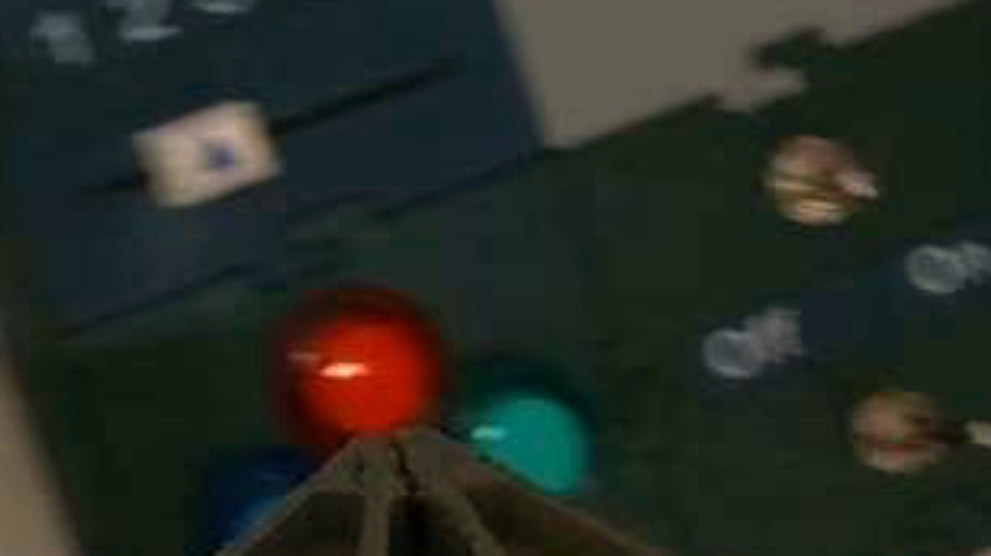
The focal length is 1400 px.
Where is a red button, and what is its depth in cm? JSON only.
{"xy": [365, 358], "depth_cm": 25.2}
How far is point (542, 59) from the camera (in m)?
0.267
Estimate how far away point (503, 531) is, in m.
0.110
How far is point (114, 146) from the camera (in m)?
0.251
